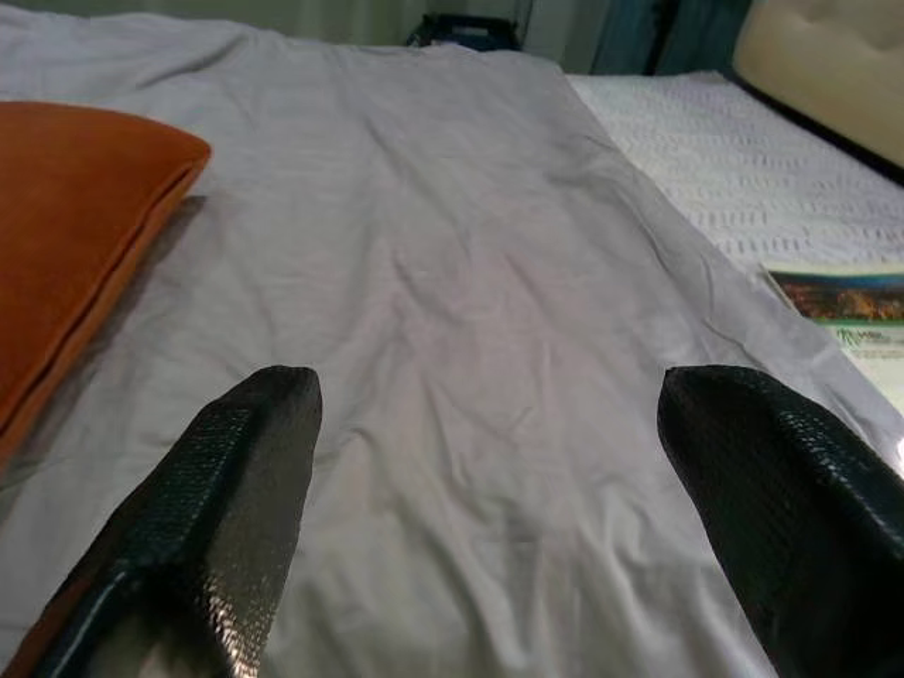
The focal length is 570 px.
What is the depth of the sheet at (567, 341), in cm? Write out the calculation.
True size ≈ 63.4 cm
Edges: (102, 341), (834, 341)
Size in pixels = 834 − 102 = 732 px
Depth = focal length × true size / size in pixels = 570 × 63.4 / 732 = 49.4 cm
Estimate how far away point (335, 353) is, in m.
0.453
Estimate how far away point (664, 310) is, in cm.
55.1
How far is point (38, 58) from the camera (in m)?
0.801
